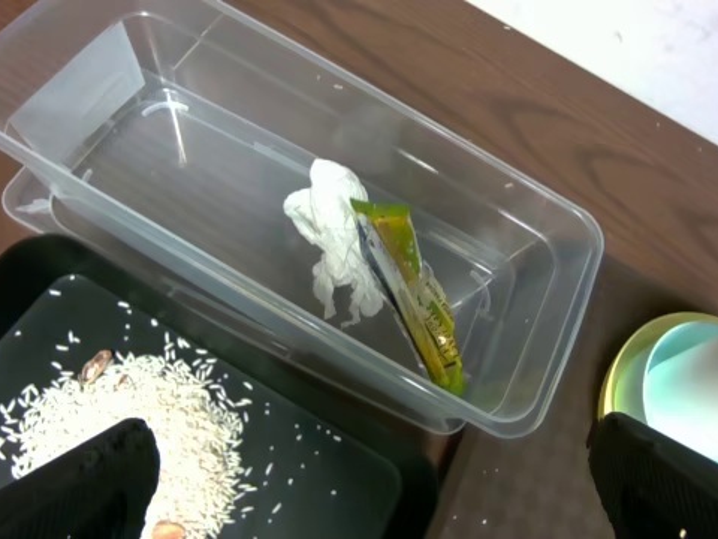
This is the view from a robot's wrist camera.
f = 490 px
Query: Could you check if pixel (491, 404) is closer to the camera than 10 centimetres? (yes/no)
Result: no
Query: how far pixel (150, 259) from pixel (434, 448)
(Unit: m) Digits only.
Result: 0.217
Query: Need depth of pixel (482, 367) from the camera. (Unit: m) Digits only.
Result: 0.321
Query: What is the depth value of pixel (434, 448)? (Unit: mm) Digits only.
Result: 308
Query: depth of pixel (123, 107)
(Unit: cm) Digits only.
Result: 34.1
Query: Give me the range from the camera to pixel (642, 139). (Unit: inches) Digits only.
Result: 17.5
